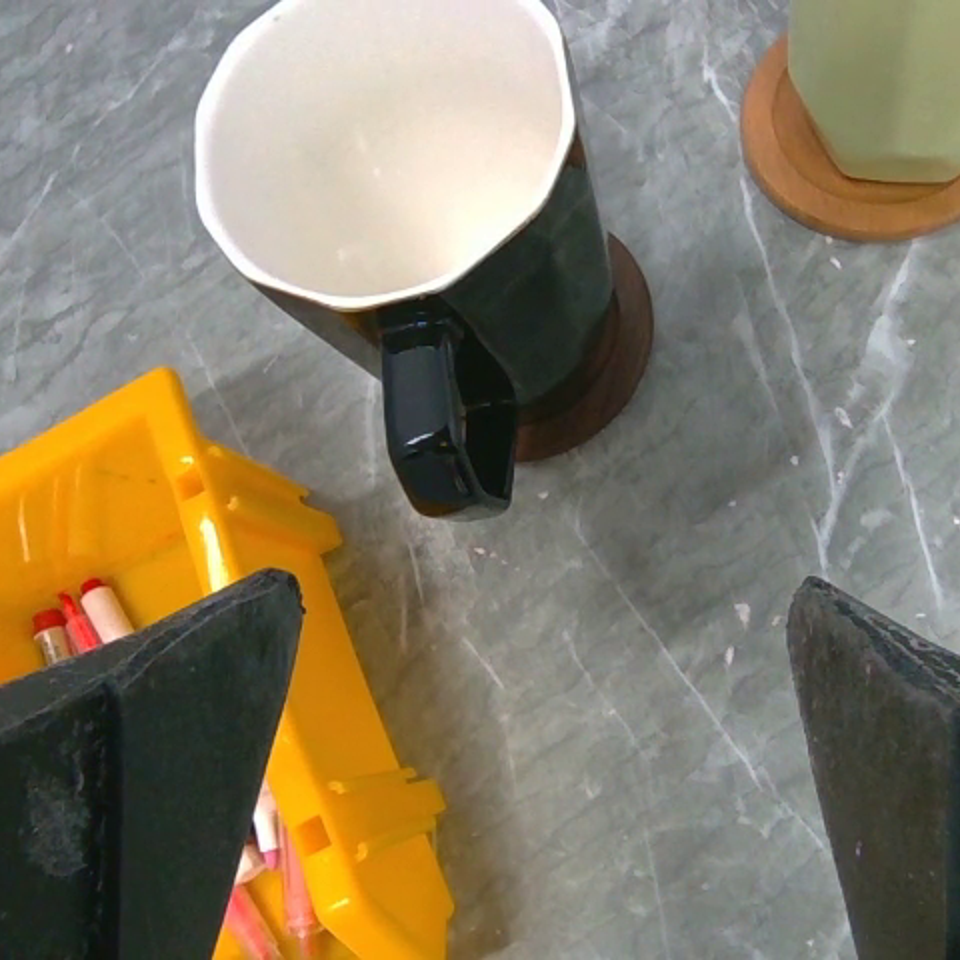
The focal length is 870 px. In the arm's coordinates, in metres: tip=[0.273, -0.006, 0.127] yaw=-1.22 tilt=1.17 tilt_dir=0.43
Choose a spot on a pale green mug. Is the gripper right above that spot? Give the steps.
Pale green mug: at (929, 71)
Going straight down, the gripper lands at: (629, 648)
Offset right in the image: about 0.085 m
Offset up in the image: about 0.131 m
Image right, in the arm's axes = (cos(yaw), sin(yaw)) = (cos(-1.22), sin(-1.22)) = (0.344, -0.939)
Image up, in the arm's axes = (-sin(yaw), cos(yaw)) = (0.939, 0.344)
Move = offset right * image right + offset up * image up = 0.085 * (0.344, -0.939) + 0.131 * (0.939, 0.344) = (0.152, -0.035) m
Goal = tip + move = (0.273, -0.006) + (0.152, -0.035) = (0.425, -0.041) m
Distance to move = sqrt(0.152^2 + (-0.035)^2) = 0.156 m
Lined up (within 0.02 m)? 0.156 >= 0.02, so no
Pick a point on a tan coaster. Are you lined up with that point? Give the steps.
Tan coaster: at (849, 191)
Going straight down, the gripper lands at: (629, 648)
Offset right in the image: about 0.073 m
Offset up in the image: about 0.142 m
Image right, in the arm's axes = (cos(yaw), sin(yaw)) = (cos(-1.22), sin(-1.22)) = (0.344, -0.939)
Image up, in the arm's axes = (-sin(yaw), cos(yaw)) = (0.939, 0.344)
Move = offset right * image right + offset up * image up = 0.073 * (0.344, -0.939) + 0.142 * (0.939, 0.344) = (0.158, -0.020) m
Goal = tip + move = (0.273, -0.006) + (0.158, -0.020) = (0.431, -0.026) m
Distance to move = sqrt(0.158^2 + (-0.020)^2) = 0.159 m
Lined up (within 0.02 m)? 0.159 >= 0.02, so no
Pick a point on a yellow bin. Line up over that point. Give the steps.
Yellow bin: at (109, 531)
Going straight down, the gripper lands at: (629, 648)
Offset right in the image: about -0.155 m
Offset up in the image: about 0.033 m
Image right, in the arm's axes = (cos(yaw), sin(yaw)) = (cos(-1.22), sin(-1.22)) = (0.344, -0.939)
Image up, in the arm's axes = (-sin(yaw), cos(yaw)) = (0.939, 0.344)
Move = offset right * image right + offset up * image up = -0.155 * (0.344, -0.939) + 0.033 * (0.939, 0.344) = (-0.022, 0.157) m
Goal = tip + move = (0.273, -0.006) + (-0.022, 0.157) = (0.251, 0.151) m
Distance to move = sqrt((-0.022)^2 + 0.157^2) = 0.159 m
Lined up before the move (within 0.02 m)? 0.159 >= 0.02, so no
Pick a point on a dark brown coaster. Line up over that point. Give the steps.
Dark brown coaster: at (619, 351)
Going straight down, the gripper lands at: (629, 648)
Offset right in the image: about -0.001 m
Offset up in the image: about 0.093 m
Image right, in the arm's axes = (cos(yaw), sin(yaw)) = (cos(-1.22), sin(-1.22)) = (0.344, -0.939)
Image up, in the arm's axes = (-sin(yaw), cos(yaw)) = (0.939, 0.344)
Move = offset right * image right + offset up * image up = -0.001 * (0.344, -0.939) + 0.093 * (0.939, 0.344) = (0.087, 0.033) m
Goal = tip + move = (0.273, -0.006) + (0.087, 0.033) = (0.360, 0.027) m
Distance to move = sqrt(0.087^2 + 0.033^2) = 0.093 m
Lined up before the move (within 0.02 m)? 0.093 >= 0.02, so no
